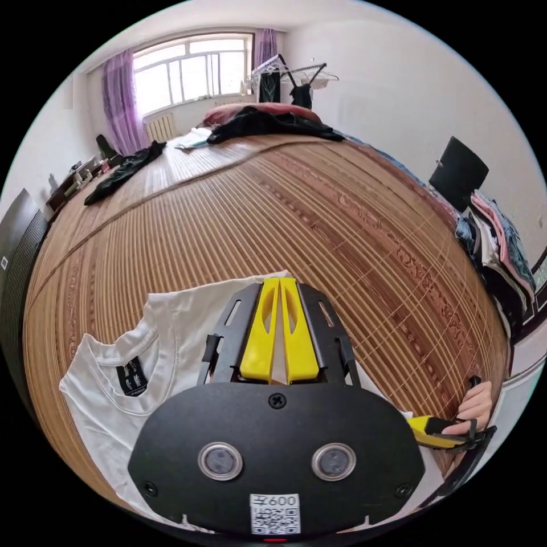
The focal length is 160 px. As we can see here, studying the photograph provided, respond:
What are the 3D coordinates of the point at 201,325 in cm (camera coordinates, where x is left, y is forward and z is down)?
(15.5, 30.7, 9.3)

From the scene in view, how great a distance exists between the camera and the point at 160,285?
1.135ft

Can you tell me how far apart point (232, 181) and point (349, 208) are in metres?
0.449

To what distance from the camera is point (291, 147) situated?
66.7 centimetres

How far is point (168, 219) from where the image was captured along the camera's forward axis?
1.496 feet

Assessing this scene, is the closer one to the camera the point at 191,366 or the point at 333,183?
the point at 191,366

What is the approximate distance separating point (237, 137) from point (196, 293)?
1.077 meters

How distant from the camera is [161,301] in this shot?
308mm

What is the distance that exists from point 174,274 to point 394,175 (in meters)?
1.173

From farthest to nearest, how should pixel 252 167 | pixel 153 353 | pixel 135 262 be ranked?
pixel 252 167
pixel 135 262
pixel 153 353

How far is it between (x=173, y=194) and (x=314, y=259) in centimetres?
61.4

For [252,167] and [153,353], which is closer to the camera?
[153,353]

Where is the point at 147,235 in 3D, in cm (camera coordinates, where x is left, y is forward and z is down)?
(42.4, 42.1, -14.7)

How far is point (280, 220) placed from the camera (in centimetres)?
45.0

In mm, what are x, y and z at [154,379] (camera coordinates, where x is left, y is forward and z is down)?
(257, 239, 210)

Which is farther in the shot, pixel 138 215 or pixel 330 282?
pixel 138 215

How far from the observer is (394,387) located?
245 millimetres

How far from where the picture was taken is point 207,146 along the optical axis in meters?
0.808

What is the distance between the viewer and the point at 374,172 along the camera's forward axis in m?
0.633

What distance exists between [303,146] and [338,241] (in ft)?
2.216

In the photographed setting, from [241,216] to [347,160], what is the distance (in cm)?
67.3

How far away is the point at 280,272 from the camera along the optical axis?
1.188 feet

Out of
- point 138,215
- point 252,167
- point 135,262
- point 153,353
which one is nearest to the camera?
point 153,353
